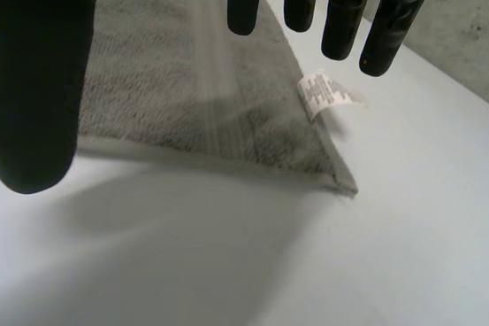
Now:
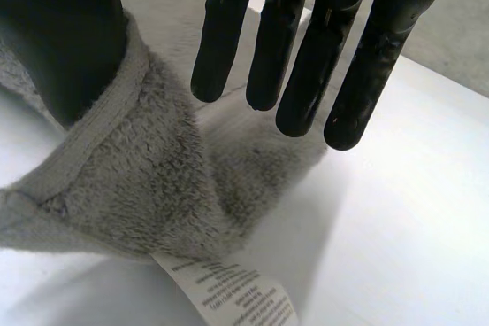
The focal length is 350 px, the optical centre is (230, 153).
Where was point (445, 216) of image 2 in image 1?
out of view
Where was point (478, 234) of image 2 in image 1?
out of view
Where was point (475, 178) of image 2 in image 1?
out of view
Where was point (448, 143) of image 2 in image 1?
out of view
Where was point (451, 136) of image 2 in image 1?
out of view
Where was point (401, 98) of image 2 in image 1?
out of view
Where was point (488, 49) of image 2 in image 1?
out of view
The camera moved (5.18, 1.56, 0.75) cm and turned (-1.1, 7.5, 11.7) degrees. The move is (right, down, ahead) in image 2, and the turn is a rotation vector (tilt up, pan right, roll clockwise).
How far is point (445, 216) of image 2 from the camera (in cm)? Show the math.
Same point in image 1: out of view, so can't triangulate
Estimated depth ~ 29.8 cm
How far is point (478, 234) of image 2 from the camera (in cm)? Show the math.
Same point in image 1: out of view, so can't triangulate
Estimated depth ~ 29.5 cm
